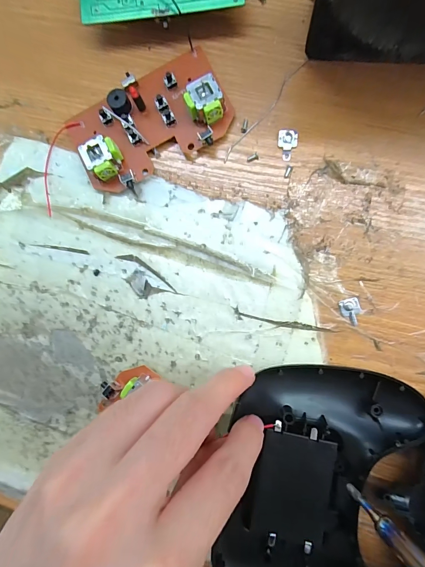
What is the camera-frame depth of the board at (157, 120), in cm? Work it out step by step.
Opposite edges: (80, 159), (221, 86)
Real span across the view ≈ 8.9 cm
Apparent span = √((221 − 80)² + (159 − 86)²) = 159 px
Focal length ≈ 320 px
Distance = focal length × real span / apparent span = 320 × 8.9 / 159 = 17.9 cm
